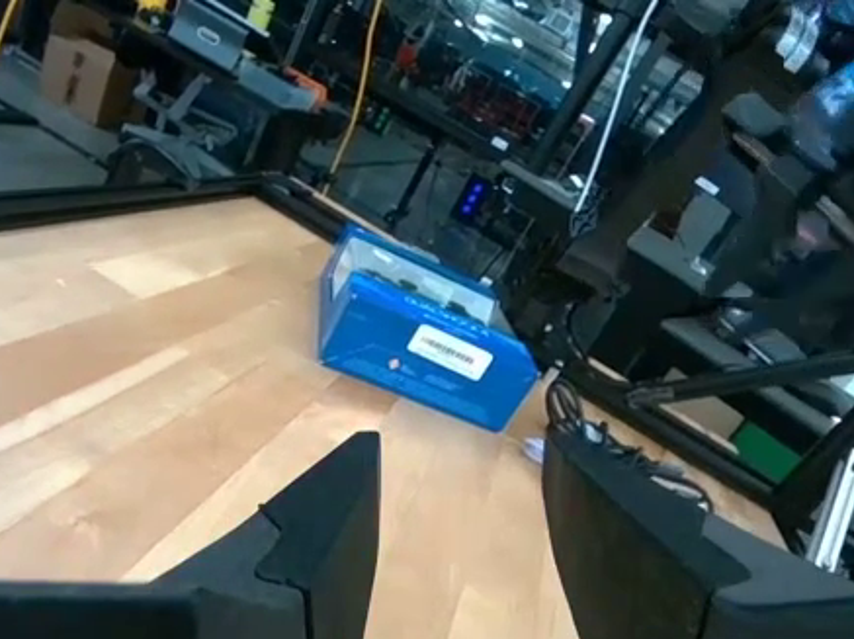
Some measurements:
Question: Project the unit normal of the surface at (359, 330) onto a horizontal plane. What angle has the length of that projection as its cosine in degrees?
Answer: 2

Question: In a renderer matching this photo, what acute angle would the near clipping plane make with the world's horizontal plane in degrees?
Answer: 71

